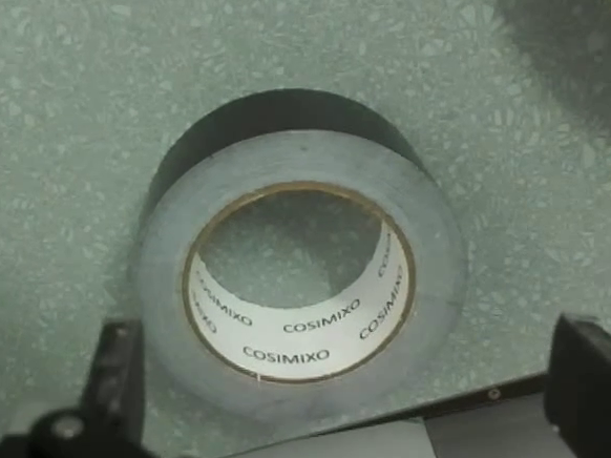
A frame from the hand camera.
How much is the width of the tape (cm)? Roughly is fine.

11

